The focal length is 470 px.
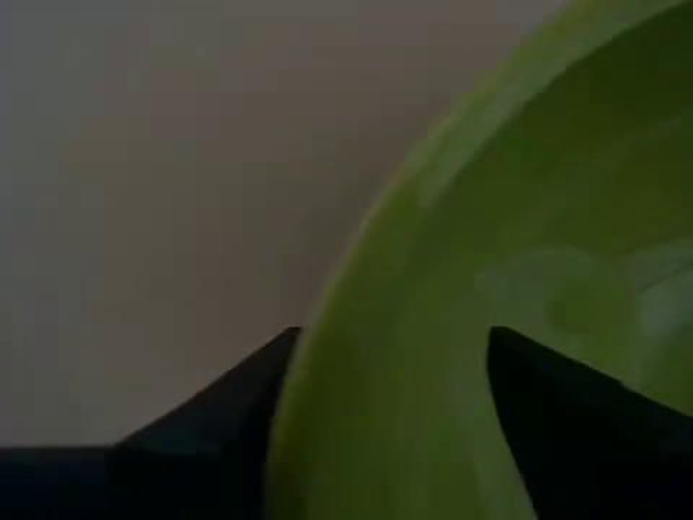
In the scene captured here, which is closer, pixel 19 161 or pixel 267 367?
pixel 267 367

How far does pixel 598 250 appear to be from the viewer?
136 mm

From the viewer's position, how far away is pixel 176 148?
0.133 m

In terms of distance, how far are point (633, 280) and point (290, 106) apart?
0.115m

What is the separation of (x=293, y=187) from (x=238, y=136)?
0.070ft

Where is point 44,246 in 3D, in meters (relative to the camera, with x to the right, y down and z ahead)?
(-0.082, -0.004, 0.129)

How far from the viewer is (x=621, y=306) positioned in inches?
5.42

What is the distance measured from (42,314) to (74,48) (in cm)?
7.2

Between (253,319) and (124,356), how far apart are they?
0.125 feet

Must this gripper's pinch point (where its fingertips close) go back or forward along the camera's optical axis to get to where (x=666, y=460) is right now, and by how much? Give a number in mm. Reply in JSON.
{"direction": "back", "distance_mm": 58}

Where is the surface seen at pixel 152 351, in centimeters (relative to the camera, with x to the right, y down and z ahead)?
(-5.7, 2.7, 14.0)

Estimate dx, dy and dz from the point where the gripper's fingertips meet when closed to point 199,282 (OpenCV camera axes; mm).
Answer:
(-57, -13, 31)

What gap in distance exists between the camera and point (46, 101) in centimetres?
12.4

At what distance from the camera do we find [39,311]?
0.131 m

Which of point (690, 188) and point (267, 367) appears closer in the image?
point (267, 367)

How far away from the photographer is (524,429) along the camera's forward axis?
8.4 cm

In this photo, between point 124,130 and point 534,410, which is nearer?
point 534,410

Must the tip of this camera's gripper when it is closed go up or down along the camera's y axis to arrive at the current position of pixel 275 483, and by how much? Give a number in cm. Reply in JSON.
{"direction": "down", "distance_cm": 1.9}

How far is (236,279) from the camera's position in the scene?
142 millimetres

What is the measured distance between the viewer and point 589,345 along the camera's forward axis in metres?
0.137

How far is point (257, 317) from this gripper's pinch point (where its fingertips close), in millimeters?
55

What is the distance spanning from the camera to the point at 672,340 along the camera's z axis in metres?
0.138

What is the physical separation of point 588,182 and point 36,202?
155 mm

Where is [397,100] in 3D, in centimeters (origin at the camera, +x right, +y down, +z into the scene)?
(1.6, -5.0, 14.5)

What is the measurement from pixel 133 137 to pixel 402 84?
8.0 cm
